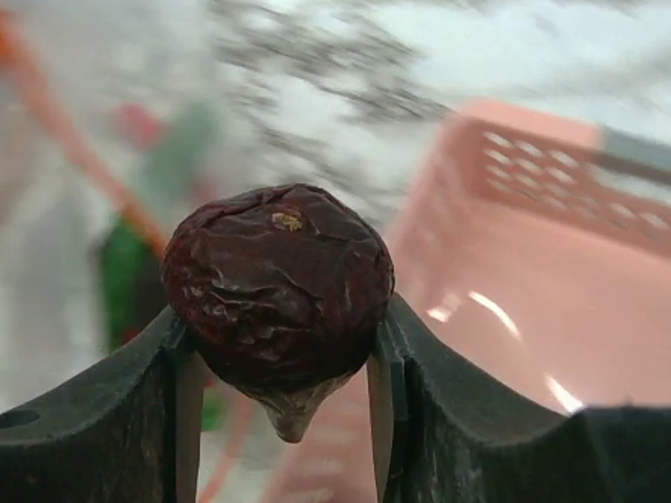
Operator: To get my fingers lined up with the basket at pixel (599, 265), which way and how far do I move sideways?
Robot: Looks like 15.1cm to the right.
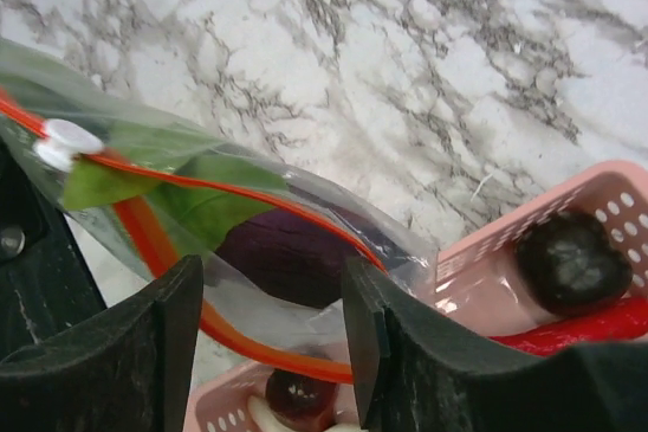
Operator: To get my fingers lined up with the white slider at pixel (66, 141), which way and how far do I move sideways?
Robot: Looks like 5.7cm to the left.
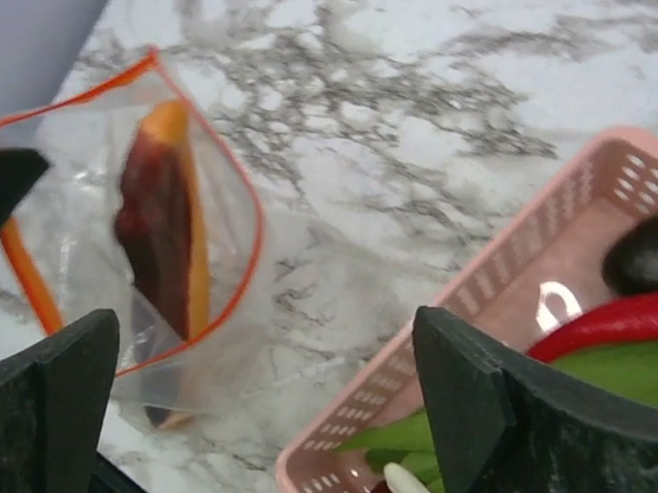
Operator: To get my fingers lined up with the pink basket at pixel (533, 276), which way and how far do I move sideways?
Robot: Looks like 17.8cm to the right.
